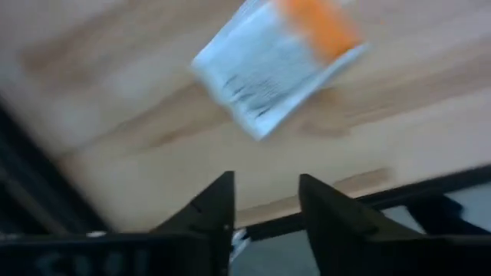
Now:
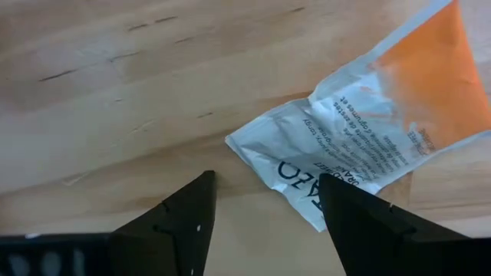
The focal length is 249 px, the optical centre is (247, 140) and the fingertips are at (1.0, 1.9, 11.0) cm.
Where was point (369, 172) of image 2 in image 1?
[284, 86]
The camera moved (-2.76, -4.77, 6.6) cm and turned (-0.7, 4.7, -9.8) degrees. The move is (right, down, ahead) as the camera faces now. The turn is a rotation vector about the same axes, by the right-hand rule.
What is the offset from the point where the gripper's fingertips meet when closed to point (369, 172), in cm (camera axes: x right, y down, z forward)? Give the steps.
Match in image 1: (284, 86)
Lens distortion: small
Without the rotation = (284, 86) rotated by (0.7, -4.7, 9.8) degrees = (272, 89)
Parallax in x = 272 - 369 = -97 px
Pixels from centre = 272 - 247 = 25 px
Depth = (focal length × move right - pixels from centre × move ahead) / parallax = (249 × (-2.76) - 25 × 6.6) / (-97) = (-687.24 - 165) / (-97) = -852.24 / (-97) = 8.8 cm
Right of the camera = (x - centre x) × depth / focal length = (369 - 247) × 8.8 / 249 = 4.3 cm
Down from the camera = (y - centre y) × depth / focal length = (172 - 140) × 8.8 / 249 = 1.1 cm
From the fingertips = (right, down, depth) - fingertips = (4.3, 1.1, 8.8) - (1.0, 1.9, 11.0) = (3.3, -0.8, -2.2) cm
Would closing now pinch that exact spot? maybe
